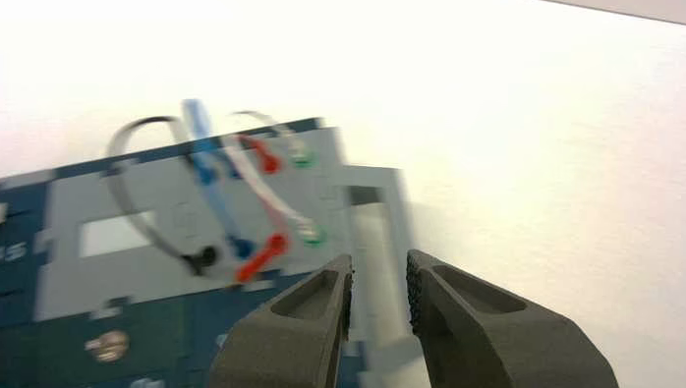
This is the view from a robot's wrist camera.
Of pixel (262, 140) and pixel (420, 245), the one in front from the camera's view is pixel (262, 140).
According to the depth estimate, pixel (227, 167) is 29.2 centimeters from the camera.
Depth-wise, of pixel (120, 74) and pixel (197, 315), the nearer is pixel (197, 315).
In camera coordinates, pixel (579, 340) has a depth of 7.4 centimeters.
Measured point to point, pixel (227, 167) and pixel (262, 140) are 3.1 centimeters apart.
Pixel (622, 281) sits 31.7 centimeters from the camera.
